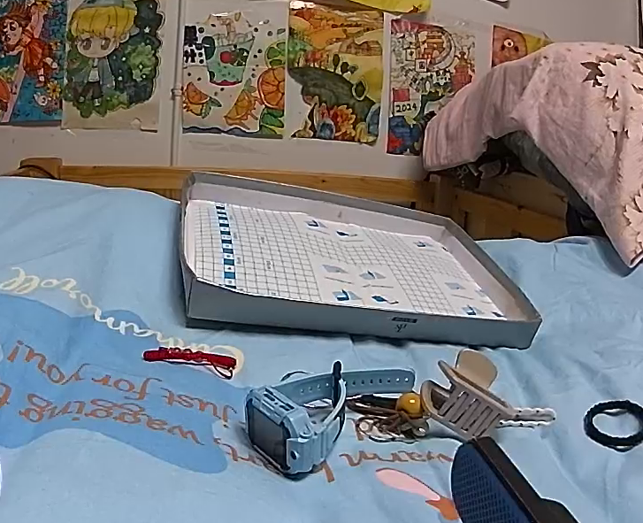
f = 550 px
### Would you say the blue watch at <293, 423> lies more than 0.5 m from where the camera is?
No

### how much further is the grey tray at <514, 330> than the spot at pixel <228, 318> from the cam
About 0.074 m

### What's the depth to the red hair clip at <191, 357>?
About 0.372 m

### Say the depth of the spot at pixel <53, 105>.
About 1.245 m

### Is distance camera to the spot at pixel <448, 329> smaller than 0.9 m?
Yes

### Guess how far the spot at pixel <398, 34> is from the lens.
About 1.389 m

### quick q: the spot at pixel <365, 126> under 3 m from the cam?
Yes

